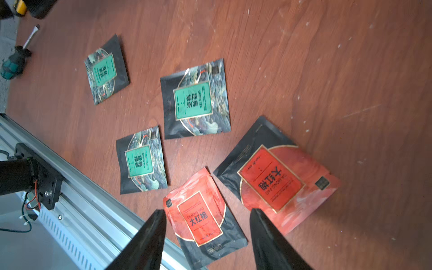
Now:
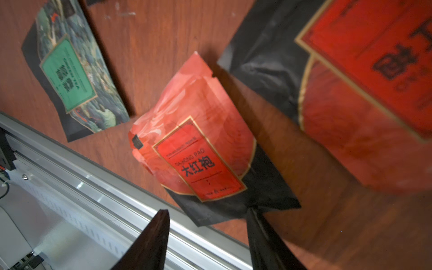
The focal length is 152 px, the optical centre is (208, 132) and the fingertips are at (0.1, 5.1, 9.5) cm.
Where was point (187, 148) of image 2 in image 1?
[195, 207]
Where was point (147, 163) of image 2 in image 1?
[171, 216]
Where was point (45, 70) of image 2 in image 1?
[127, 154]
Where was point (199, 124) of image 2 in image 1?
[202, 195]
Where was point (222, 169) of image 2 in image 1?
[211, 219]
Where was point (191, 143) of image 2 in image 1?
[197, 204]
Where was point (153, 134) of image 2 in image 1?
[179, 198]
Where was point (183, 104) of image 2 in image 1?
[197, 185]
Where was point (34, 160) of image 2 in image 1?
[76, 203]
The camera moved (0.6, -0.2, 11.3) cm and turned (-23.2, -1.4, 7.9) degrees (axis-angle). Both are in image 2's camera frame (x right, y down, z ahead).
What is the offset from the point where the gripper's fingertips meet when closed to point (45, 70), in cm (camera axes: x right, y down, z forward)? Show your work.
Match in image 1: (127, 154)
Lens distortion: small
Corrected for the turn = (127, 154) rotated by (23.2, 1.4, -7.9) degrees = (130, 103)
Shift in x = 130 - 45 = 85 px
Pixels from centre = 130 - 208 = -78 px
Depth = (focal length × move right - pixels from centre × move ahead) / shift = (152 × 0.6 - (-78) × 11.3) / 85 = (91.2 - (-881.4)) / 85 = 972.6 / 85 = 11.4 cm
Right of the camera ≈ -12.3 cm
Down from the camera ≈ -4.3 cm
Offset = (right, down, depth) - fingertips = (-12.3, -4.3, 11.4) - (0.1, 5.1, 9.5) = (-12.4, -9.4, 1.9) cm
Between the fingers? no
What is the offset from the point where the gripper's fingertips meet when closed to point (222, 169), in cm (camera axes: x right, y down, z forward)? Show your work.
Match in image 1: (211, 219)
Lens distortion: small, but non-square pixels can throw off triangulation
Depth ≈ 8.4 cm
Right of the camera ≈ 0.8 cm
Down from the camera ≈ 1.9 cm
Offset = (right, down, depth) - fingertips = (0.8, 1.9, 8.4) - (0.1, 5.1, 9.5) = (0.7, -3.2, -1.1) cm
Between the fingers? no
